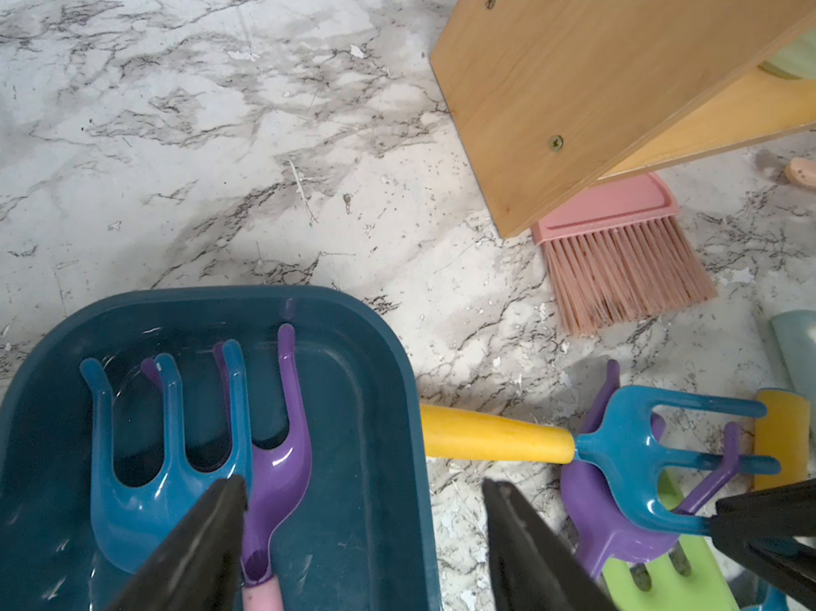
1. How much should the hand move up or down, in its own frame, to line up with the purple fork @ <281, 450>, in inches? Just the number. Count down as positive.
3.4
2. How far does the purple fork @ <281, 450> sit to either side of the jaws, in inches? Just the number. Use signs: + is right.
-1.6
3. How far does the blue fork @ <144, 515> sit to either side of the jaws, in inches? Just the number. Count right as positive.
-3.7
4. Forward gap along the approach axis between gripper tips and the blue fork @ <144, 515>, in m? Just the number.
0.053
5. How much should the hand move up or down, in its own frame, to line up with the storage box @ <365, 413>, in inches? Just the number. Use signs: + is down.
3.3
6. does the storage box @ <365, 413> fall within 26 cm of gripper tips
yes
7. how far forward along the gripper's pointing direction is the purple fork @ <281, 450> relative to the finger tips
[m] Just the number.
0.086
